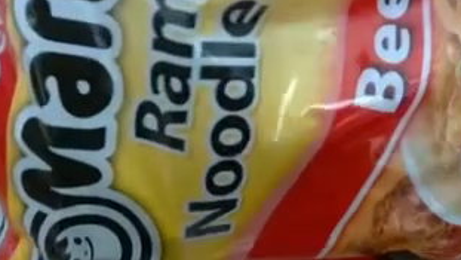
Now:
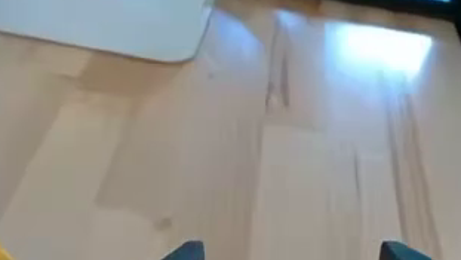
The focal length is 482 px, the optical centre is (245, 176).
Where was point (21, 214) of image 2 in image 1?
out of view
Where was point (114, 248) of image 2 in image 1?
out of view
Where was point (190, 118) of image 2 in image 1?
out of view
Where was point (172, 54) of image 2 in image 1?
out of view
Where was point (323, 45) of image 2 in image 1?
out of view
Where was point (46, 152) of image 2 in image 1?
out of view
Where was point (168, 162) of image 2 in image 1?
out of view
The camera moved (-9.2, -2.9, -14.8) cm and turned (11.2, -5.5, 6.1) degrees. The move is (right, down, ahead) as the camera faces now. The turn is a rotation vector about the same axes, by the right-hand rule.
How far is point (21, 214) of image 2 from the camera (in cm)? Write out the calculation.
Same point in image 1: out of view, so can't triangulate
Depth by eye ≈ 27.3 cm
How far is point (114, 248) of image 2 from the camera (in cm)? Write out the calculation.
Same point in image 1: out of view, so can't triangulate
Depth by eye ≈ 26.7 cm
